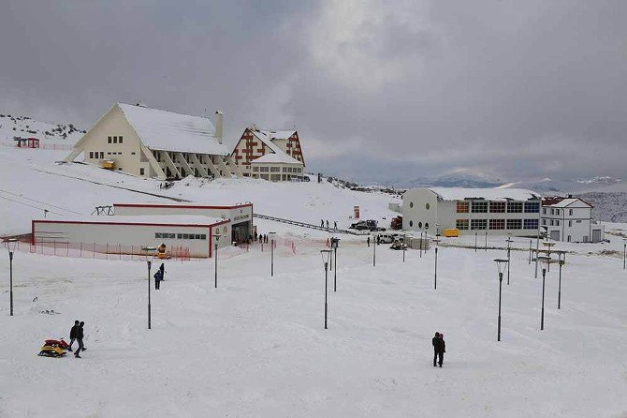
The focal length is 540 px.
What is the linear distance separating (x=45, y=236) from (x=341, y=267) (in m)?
27.4

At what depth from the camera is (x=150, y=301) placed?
26.6 metres

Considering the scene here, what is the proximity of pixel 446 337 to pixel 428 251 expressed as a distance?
30331 mm

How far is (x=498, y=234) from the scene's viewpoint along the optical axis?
2879 inches

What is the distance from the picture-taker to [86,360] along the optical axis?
65.3 feet

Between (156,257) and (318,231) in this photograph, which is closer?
(156,257)

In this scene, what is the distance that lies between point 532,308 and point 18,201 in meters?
57.8

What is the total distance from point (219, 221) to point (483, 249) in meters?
28.0

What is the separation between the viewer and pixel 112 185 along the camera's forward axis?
258 feet

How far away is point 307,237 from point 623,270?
104ft

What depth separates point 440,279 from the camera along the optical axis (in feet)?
130

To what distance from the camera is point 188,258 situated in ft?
156

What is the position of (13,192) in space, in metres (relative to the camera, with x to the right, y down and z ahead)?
(-37.28, -2.04, 67.56)

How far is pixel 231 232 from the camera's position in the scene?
55719mm

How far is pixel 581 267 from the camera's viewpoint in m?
48.3

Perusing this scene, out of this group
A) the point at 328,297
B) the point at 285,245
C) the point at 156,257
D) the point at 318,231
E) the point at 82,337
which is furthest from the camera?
the point at 318,231

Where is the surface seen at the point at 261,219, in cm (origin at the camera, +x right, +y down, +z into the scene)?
(-678, 141, 7100)

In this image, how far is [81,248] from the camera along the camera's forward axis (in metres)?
48.6

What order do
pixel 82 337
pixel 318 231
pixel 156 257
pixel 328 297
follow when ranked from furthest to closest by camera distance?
1. pixel 318 231
2. pixel 156 257
3. pixel 328 297
4. pixel 82 337

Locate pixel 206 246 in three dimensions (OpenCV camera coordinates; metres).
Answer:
(-9.47, 3.35, 48.03)

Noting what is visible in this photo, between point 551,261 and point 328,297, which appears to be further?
point 551,261

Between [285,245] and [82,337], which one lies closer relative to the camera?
[82,337]

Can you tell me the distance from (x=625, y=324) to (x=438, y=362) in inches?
574
